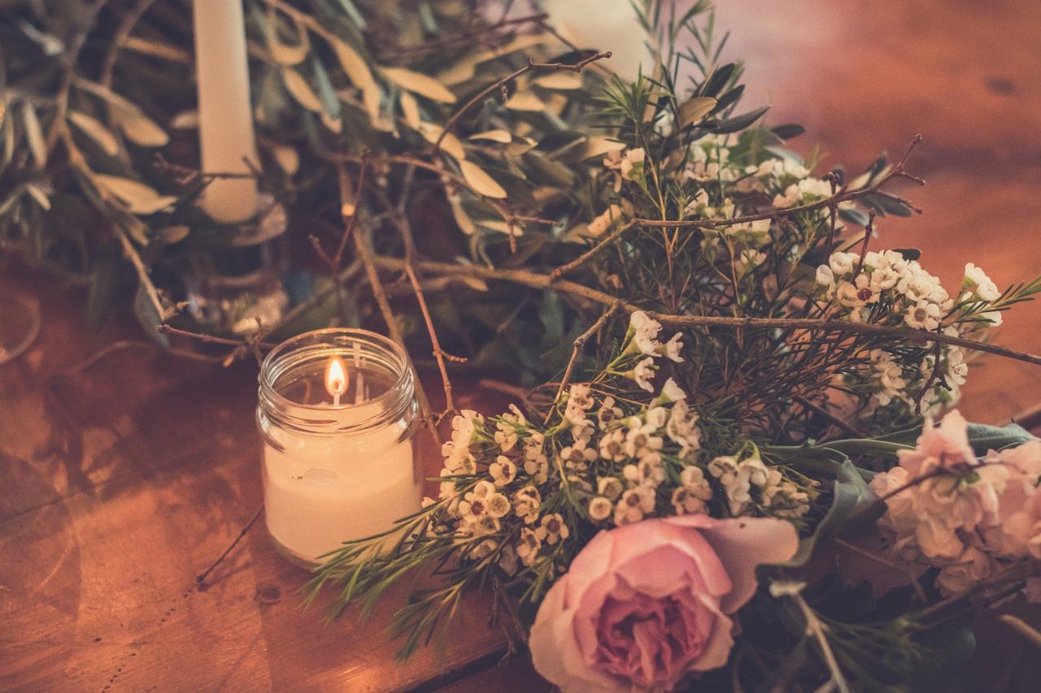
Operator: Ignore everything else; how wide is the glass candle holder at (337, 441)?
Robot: roughly 0.060 m
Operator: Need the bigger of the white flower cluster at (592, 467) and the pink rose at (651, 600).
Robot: the white flower cluster
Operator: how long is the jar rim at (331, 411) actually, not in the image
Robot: roughly 0.061 m
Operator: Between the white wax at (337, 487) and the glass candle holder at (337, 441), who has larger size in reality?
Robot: the glass candle holder
